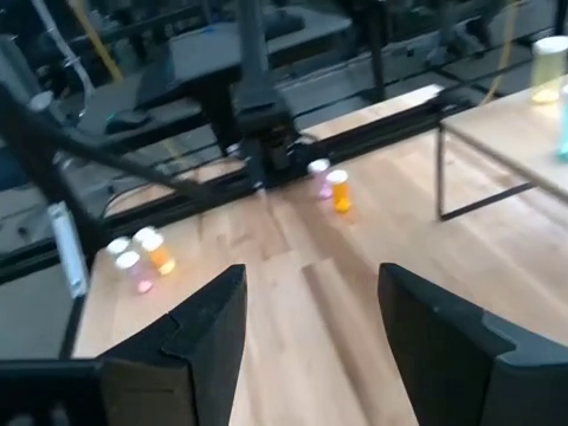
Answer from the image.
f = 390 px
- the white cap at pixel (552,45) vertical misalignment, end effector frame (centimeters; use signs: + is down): -7.9
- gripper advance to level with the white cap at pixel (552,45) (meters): 0.316
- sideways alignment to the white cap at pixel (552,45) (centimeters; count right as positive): 25.5
